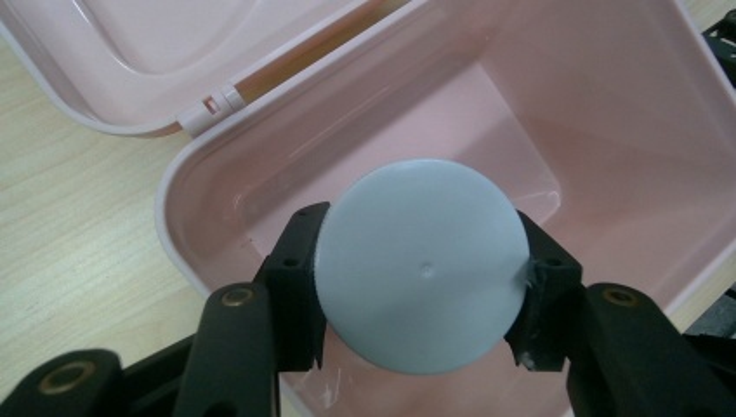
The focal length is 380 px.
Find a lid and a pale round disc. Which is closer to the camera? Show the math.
Lid: pixel (141, 65), depth ~ 13.6 cm
Pale round disc: pixel (422, 256), depth ~ 7.7 cm
Compare the depths: 7.7 < 13.6
Closer to the camera: pale round disc
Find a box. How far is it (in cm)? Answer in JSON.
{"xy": [568, 94], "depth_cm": 22.8}
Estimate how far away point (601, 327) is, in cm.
6.1
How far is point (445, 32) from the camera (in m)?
0.244
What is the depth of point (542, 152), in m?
0.277
